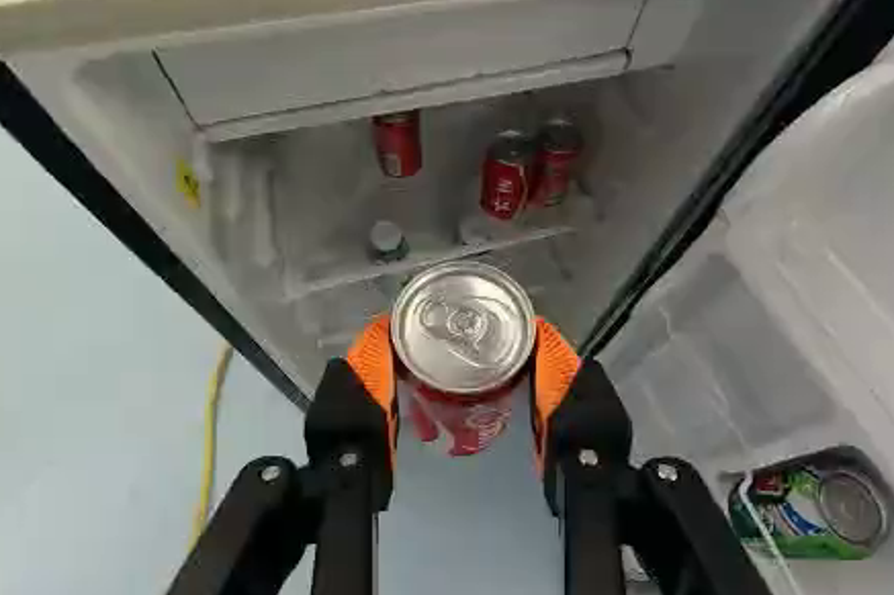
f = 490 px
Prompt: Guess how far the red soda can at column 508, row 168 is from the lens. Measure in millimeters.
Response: I'd estimate 542 millimeters.

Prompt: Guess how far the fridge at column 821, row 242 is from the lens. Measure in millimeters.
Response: I'd estimate 330 millimeters.

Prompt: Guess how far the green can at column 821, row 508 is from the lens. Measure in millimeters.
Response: I'd estimate 343 millimeters.

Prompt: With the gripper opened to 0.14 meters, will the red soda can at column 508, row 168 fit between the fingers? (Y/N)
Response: Y

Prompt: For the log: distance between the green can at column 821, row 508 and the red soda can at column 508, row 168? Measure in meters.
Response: Around 0.398 meters, point to point.

